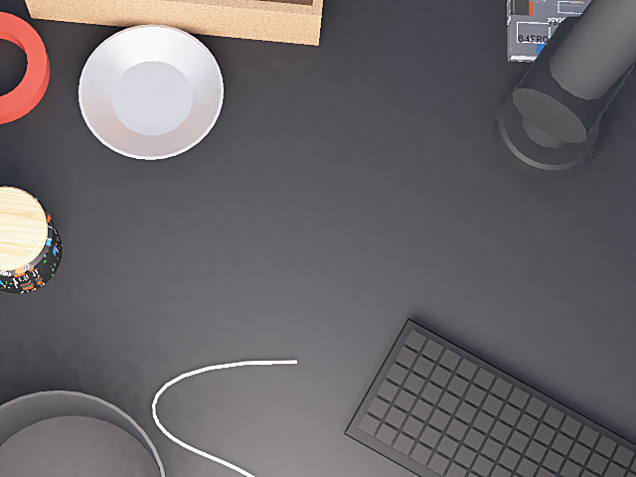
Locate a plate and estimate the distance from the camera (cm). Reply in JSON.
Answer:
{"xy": [151, 91], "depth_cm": 150.1}

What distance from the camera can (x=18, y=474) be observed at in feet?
4.569

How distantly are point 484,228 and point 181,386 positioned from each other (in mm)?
343

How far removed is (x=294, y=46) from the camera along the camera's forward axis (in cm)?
152.5

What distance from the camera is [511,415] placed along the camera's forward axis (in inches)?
55.64

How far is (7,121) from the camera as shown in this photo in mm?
1489

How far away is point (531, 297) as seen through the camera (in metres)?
1.463

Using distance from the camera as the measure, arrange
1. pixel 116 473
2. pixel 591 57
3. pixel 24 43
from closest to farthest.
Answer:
1. pixel 591 57
2. pixel 116 473
3. pixel 24 43

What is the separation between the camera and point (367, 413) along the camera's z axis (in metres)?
1.411

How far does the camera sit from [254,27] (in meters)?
1.496

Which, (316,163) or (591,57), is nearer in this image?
(591,57)

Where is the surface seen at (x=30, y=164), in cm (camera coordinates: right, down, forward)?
(-29.1, -7.5, 147.9)

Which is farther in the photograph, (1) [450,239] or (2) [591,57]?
(1) [450,239]

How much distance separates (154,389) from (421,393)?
0.260 metres

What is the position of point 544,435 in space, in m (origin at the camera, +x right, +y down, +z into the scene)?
(0.218, 0.190, 1.409)

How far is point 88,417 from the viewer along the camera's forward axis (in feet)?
4.625

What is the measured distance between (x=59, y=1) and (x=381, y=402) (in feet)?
1.693

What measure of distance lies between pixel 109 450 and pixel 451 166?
44.6cm
